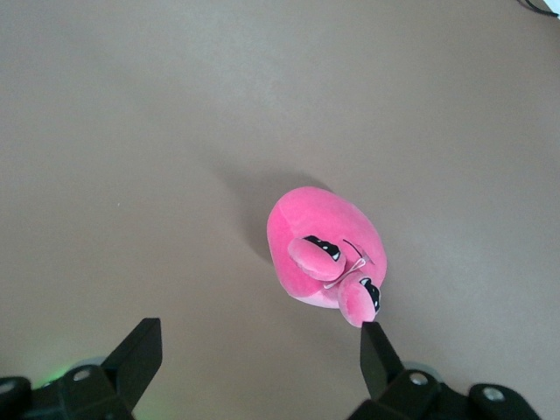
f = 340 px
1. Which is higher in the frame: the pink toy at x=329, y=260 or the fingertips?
the pink toy at x=329, y=260
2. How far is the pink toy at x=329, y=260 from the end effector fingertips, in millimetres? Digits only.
184
